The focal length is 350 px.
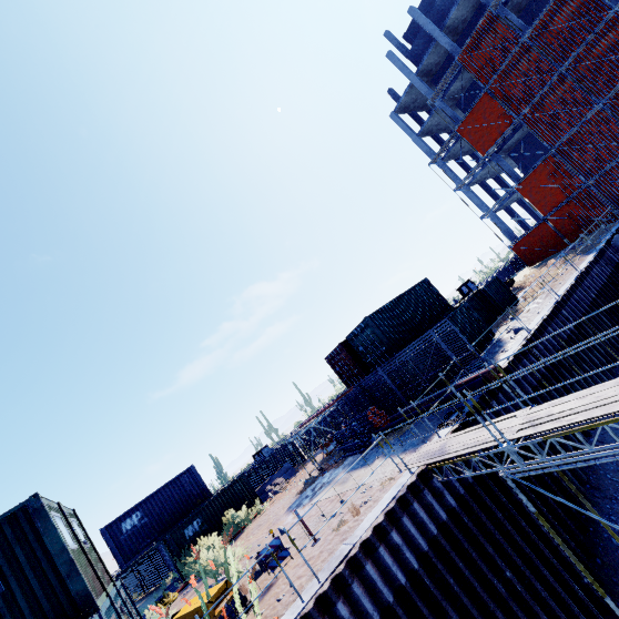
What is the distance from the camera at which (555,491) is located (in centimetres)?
1092

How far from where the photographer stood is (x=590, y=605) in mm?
9300

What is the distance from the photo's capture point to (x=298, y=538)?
1172 cm

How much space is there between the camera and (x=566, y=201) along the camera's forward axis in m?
32.5

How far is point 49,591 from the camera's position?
6.43 meters

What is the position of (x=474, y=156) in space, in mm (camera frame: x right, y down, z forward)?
(20150, -18438, 44422)

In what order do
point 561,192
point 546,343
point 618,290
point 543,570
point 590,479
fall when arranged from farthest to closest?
point 561,192 > point 618,290 > point 546,343 > point 590,479 > point 543,570

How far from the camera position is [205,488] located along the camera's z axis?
2335 centimetres

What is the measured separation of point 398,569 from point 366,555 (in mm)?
838

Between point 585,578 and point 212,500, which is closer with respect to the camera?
point 585,578

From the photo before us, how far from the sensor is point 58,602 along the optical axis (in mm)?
6390

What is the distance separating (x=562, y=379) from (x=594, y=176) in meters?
24.2

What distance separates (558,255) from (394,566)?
1231 inches

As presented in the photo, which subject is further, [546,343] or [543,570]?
[546,343]

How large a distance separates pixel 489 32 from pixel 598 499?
125 ft

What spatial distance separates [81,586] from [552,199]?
3917cm

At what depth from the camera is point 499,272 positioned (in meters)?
41.8

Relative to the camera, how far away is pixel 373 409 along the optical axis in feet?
58.9

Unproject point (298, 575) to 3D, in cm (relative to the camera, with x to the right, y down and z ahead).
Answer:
(-27, 686, 879)

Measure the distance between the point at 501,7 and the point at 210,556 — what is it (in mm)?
45577

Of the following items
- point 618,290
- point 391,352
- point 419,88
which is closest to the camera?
point 391,352

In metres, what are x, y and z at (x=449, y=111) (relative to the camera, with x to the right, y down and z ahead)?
(14.24, -19.89, 37.06)

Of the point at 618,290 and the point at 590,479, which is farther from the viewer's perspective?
the point at 618,290
